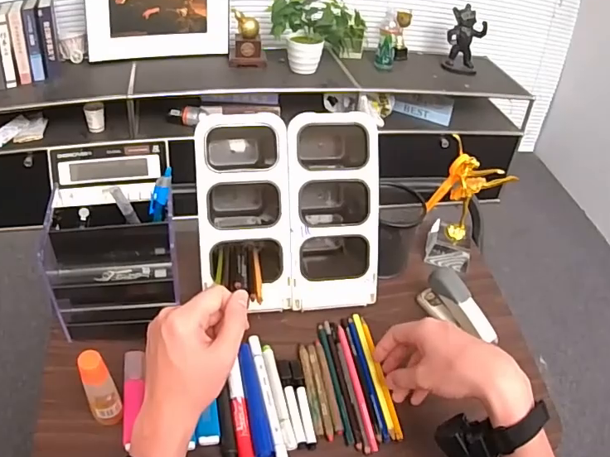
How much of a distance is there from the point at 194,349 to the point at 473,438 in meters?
0.261

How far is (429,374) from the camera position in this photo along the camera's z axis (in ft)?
1.478

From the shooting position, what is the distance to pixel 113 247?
0.532 metres

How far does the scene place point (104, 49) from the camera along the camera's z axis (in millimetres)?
1672

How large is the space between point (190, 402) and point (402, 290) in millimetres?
353

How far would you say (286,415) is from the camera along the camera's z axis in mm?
504

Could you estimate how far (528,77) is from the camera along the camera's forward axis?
2393 mm

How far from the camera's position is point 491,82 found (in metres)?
2.012

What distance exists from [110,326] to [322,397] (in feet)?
0.836

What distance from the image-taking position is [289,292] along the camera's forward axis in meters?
0.607

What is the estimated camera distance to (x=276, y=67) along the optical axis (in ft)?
5.900

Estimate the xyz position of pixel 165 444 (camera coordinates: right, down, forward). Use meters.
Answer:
(-0.114, 0.185, 0.394)

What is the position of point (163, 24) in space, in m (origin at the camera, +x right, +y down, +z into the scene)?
(-0.493, -0.744, 1.683)

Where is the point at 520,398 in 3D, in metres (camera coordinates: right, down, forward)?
(0.194, 0.147, 0.403)

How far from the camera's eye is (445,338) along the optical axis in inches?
17.90
